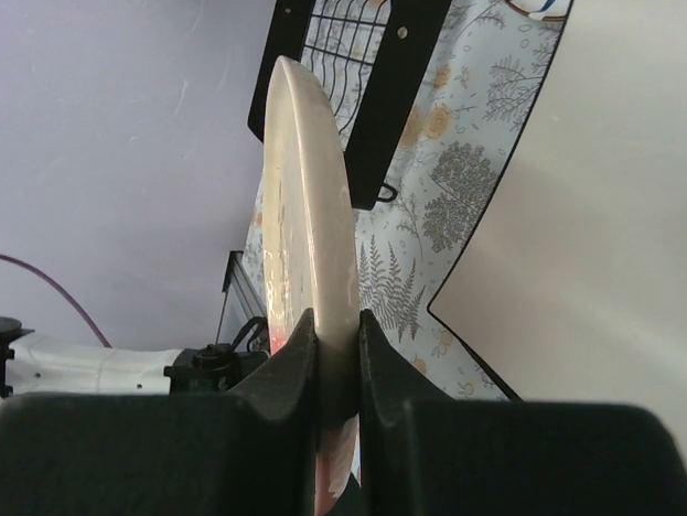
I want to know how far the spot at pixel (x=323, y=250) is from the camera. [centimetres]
It's about 12 cm away.
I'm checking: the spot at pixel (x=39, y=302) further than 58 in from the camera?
No
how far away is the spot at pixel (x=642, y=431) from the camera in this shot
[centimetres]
Around 3 cm.
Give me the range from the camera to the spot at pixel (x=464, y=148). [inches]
The spot at pixel (x=464, y=148) sits about 13 in away.
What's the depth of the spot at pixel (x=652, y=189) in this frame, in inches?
8 in.
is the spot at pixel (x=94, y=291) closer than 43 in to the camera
Yes
